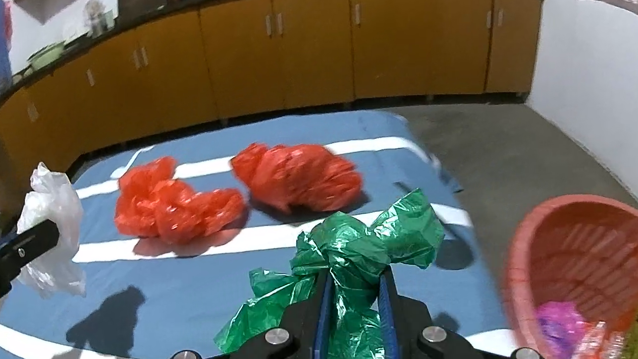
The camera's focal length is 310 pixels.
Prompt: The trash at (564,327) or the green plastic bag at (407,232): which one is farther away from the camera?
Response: the trash

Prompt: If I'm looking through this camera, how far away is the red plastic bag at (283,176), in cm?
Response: 24.3 centimetres

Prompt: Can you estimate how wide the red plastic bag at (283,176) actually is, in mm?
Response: 52 millimetres

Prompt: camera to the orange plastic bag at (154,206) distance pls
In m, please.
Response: 0.223 metres

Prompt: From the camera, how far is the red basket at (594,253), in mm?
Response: 297 millimetres

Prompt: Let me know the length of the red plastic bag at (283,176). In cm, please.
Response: 11.2 centimetres

